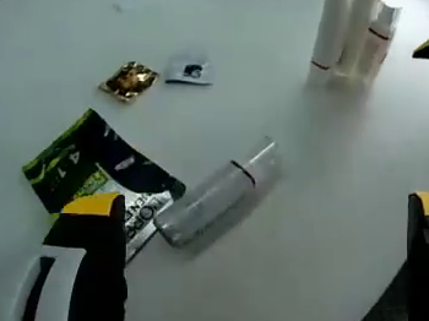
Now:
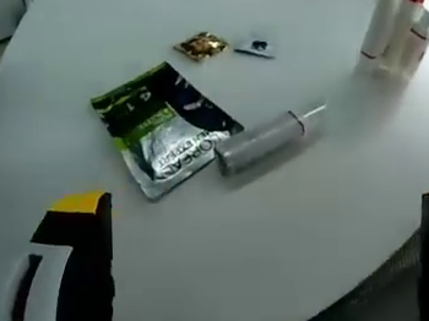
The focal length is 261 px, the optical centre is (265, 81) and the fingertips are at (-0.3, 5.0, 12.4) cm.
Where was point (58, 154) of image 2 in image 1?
[5, 236]
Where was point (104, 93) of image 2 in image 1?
[35, 157]
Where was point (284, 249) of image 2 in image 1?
[257, 318]
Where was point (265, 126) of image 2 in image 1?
[208, 184]
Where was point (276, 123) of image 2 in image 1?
[219, 177]
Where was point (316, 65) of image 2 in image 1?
[261, 86]
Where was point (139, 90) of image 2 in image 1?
[68, 149]
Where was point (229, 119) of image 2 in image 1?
[167, 176]
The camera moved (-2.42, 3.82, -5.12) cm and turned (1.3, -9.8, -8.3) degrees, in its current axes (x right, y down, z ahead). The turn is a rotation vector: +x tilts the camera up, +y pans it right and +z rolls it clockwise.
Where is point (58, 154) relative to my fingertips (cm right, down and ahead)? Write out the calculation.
Same point in image 1: (5, 236)
Lens distortion: too large to triangulate
Depth ≈ 20.4 cm
Right of the camera ≈ -22.2 cm
Down from the camera ≈ 7.9 cm
Offset = (right, down, depth) - fingertips = (-22.2, 7.9, 20.4) - (-0.3, 5.0, 12.4) = (-21.9, 2.9, 8.0) cm
Would closing now pinch that exact spot? no
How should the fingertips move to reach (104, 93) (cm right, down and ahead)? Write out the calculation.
Same point in image 1: (35, 157)
Lens distortion: too large to triangulate
Depth ≈ 28.1 cm
Right of the camera ≈ -20.1 cm
Down from the camera ≈ 1.6 cm
Offset = (right, down, depth) - fingertips = (-20.1, 1.6, 28.1) - (-0.3, 5.0, 12.4) = (-19.8, -3.4, 15.7) cm
Would closing now pinch that exact spot? no
